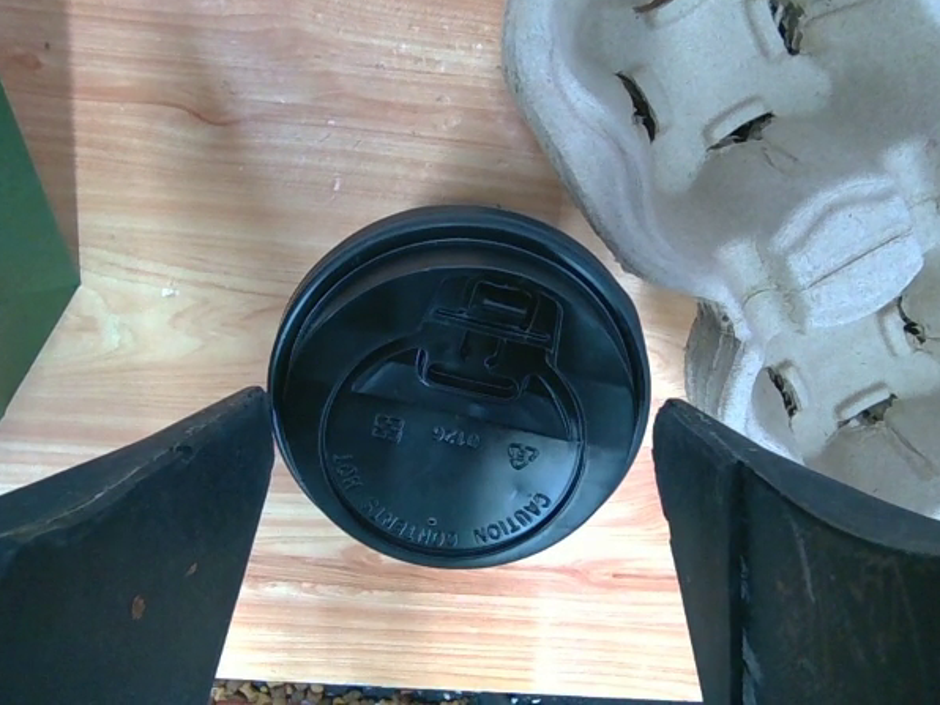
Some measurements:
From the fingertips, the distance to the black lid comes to 10mm.
